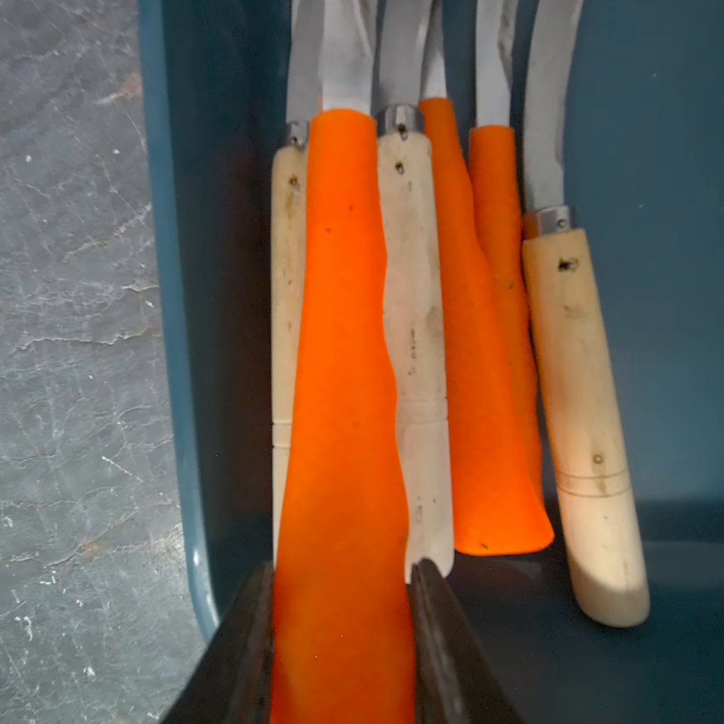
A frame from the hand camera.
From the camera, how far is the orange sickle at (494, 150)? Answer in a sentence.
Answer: The estimated depth of the orange sickle at (494, 150) from the camera is 14.8 cm.
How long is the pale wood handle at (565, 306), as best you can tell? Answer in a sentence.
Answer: The estimated length of the pale wood handle at (565, 306) is 12.6 cm.
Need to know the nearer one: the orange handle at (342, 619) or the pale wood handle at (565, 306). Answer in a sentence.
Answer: Between the pale wood handle at (565, 306) and the orange handle at (342, 619), the nearer to the camera turns out to be the orange handle.
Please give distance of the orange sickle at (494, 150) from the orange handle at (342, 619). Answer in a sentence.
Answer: Measured point to point, the orange sickle at (494, 150) and the orange handle at (342, 619) are 14.1 cm apart.
